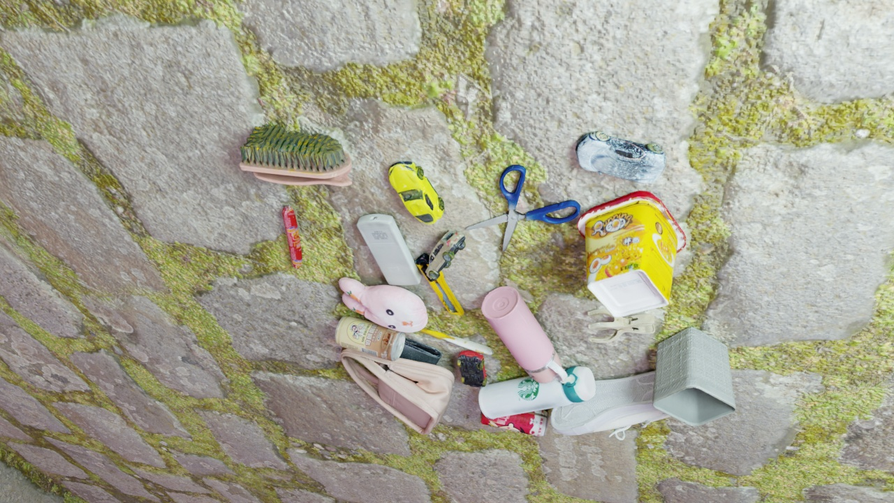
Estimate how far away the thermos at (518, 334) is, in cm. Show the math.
Edge pixels: (498, 287), (563, 382)
Real size across the line of sight ~ 18.6 cm
Apparent size = sqrt((563 - 498)**2 + (382 - 287)**2) = 115 px
Focal length ~ 640 px
Distance from the camera = focal length * real size / apparent size = 640 * 18.6 / 115 = 103.5 cm
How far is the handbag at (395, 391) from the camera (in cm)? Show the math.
Edge pixels: (340, 360), (452, 388)
Real size across the line of sight ~ 22.3 cm
Apparent size = sqrt((452 - 340)**2 + (388 - 360)**2) = 115 px
Distance from the camera = focal length * real size / apparent size = 640 * 22.3 / 115 = 124.1 cm
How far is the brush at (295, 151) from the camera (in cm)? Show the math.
Edge pixels: (240, 147), (351, 169)
Real size across the line of sight ~ 15.0 cm
Apparent size = sqrt((351 - 240)**2 + (169 - 147)**2) = 113 px
Distance from the camera = focal length * real size / apparent size = 640 * 15.0 / 113 = 85.0 cm
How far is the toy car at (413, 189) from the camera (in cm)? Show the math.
Edge pixels: (396, 162), (435, 222)
Real size across the line of sight ~ 9.8 cm
Apparent size = sqrt((435 - 396)**2 + (222 - 162)**2) = 72 px
Distance from the camera = focal length * real size / apparent size = 640 * 9.8 / 72 = 87.1 cm
